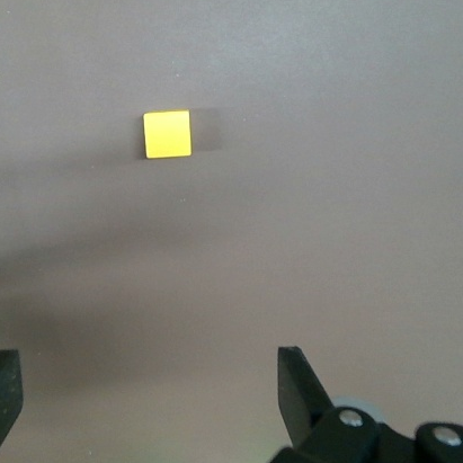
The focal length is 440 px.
What's the move from fingertips to the block @ x=167, y=134, per gripper axis? Answer in inches. No need to be exact. Write numbers in words. Zero inches to the right, four inches up, fourteen inches forward.
